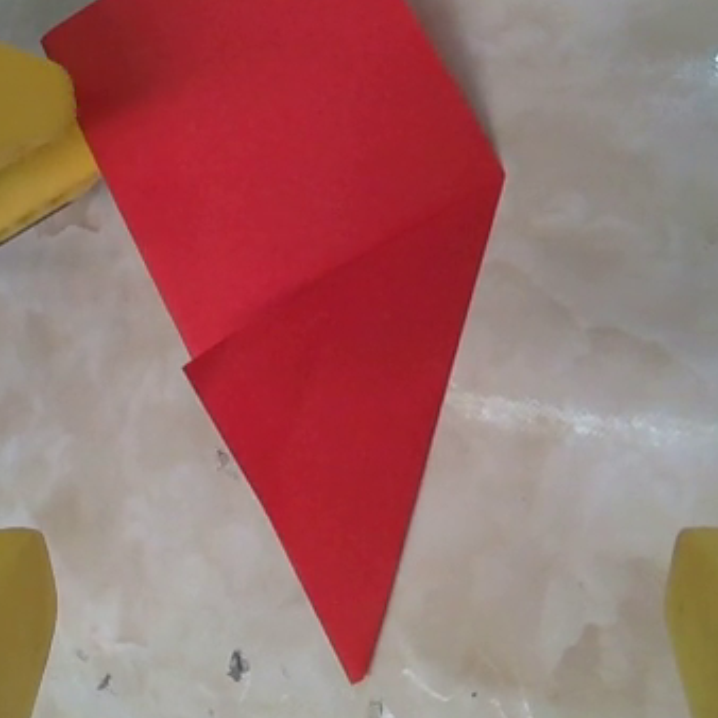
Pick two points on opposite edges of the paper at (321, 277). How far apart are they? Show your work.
Physical size: about 8.9 cm
Endpoints: (190, 348), (499, 183)
Apparent size = sqrt((499 - 190)^2 + (348 - 183)^2) = 350 px
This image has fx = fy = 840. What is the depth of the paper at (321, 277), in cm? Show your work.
Distance from the camera = focal length * physical size / apparent size = 840 * 8.9 / 350 = 21.4 cm
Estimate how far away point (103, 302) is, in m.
0.291
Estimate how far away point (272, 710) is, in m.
0.221
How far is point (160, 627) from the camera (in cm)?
24.8
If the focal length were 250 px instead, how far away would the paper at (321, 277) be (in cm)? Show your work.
Distance from the camera = focal length * physical size / apparent size = 250 * 8.9 / 350 = 6.4 cm
